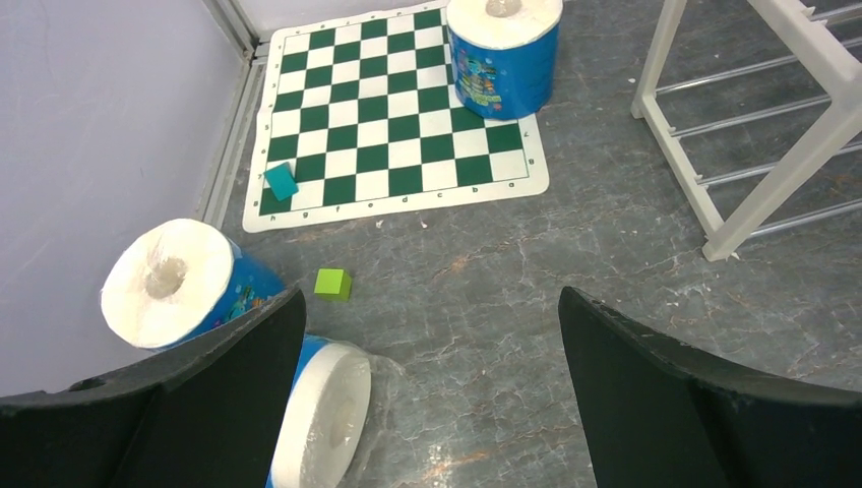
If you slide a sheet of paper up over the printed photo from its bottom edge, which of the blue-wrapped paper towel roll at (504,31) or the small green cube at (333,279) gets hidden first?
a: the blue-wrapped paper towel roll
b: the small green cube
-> b
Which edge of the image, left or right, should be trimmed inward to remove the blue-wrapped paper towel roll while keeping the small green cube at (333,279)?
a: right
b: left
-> a
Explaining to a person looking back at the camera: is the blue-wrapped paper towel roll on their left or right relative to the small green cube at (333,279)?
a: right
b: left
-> b
